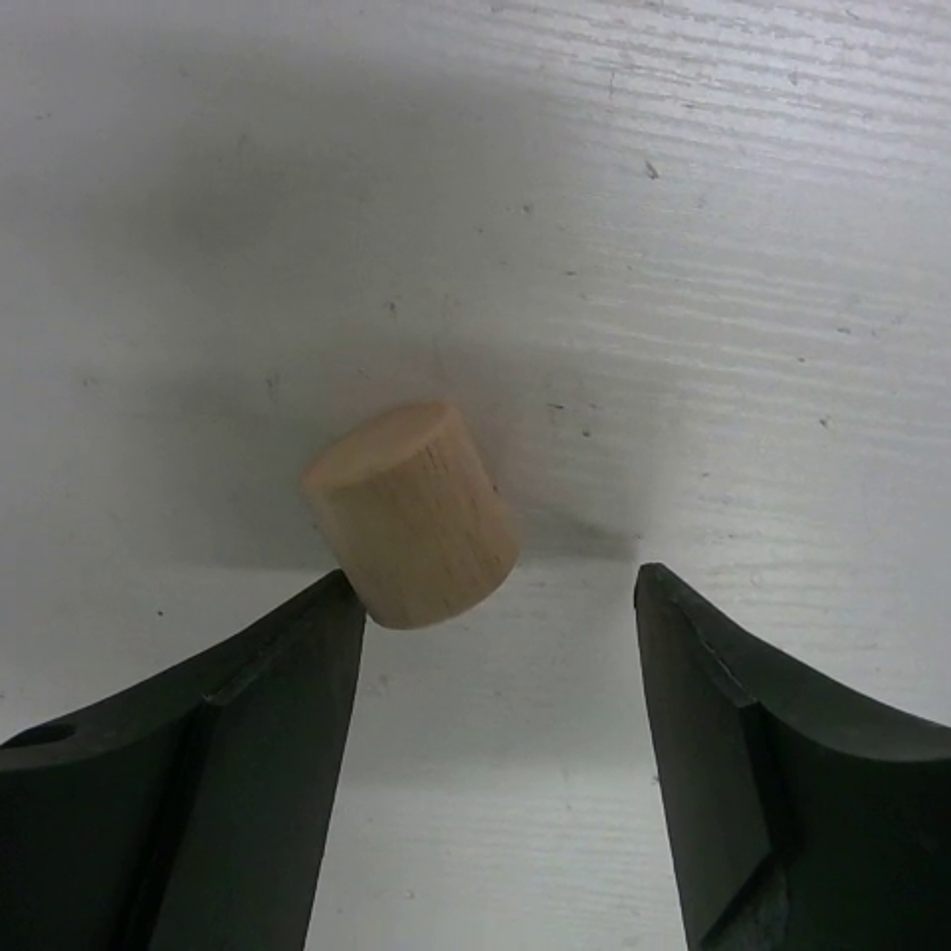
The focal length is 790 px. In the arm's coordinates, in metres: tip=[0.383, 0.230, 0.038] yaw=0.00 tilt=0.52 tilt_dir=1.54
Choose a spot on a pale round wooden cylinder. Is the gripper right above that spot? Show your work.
Pale round wooden cylinder: pixel (411, 510)
Spot straight below the gripper: (500, 561)
Gap right in the image ≈ -0.013 m
Gap up in the image ≈ 0.022 m
Image right, in the arm's axes = (cos(yaw), sin(yaw)) = (cos(0.00), sin(0.00)) = (1.000, 0.000)
Image up, in the arm's axes = (-sin(yaw), cos(yaw)) = (0.000, 1.000)
Move = gap right · image right + gap up · image up = -0.013 · (1.000, 0.000) + 0.022 · (0.000, 1.000) = (-0.013, 0.022) m
Goal = tip + move = (0.383, 0.230) + (-0.013, 0.022) = (0.370, 0.252) m
Distance to move = √((-0.013)² + 0.022²) = 0.026 m
Lined up (within 0.02 m)? 0.026 ≥ 0.02, so no
